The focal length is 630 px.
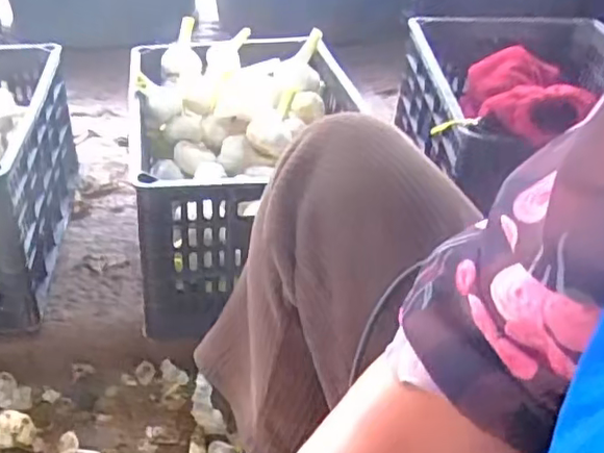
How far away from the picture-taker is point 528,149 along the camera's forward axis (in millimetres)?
798

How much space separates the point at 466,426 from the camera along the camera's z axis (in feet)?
1.131

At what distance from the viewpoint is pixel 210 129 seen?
90.0 cm

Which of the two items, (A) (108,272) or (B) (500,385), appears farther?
(A) (108,272)

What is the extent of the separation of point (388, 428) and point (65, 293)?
63.8 centimetres

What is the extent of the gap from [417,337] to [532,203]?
0.105 meters

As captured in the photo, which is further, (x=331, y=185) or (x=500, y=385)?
(x=331, y=185)

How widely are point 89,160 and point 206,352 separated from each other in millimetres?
737

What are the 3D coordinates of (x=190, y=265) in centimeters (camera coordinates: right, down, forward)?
(-13.4, 4.6, 73.8)

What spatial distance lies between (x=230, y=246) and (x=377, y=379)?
390 millimetres

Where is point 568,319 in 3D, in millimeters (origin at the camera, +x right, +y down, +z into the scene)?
(102, 36, 266)

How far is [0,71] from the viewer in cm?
107.9

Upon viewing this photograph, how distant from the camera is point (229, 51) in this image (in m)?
1.088

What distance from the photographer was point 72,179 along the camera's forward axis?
105.7 centimetres

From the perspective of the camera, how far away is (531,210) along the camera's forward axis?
28.4cm

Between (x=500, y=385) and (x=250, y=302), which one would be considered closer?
(x=500, y=385)

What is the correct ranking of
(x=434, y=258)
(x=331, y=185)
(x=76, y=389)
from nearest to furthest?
(x=434, y=258), (x=331, y=185), (x=76, y=389)

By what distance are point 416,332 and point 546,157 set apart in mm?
111

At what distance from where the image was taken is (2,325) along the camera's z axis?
76.6 cm

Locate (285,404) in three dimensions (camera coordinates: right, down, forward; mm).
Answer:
(-14, 145, 516)

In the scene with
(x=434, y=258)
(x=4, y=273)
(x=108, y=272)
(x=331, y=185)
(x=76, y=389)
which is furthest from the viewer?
(x=108, y=272)

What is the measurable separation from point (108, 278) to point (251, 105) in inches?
13.29

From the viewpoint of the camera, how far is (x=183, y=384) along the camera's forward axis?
81.8 cm
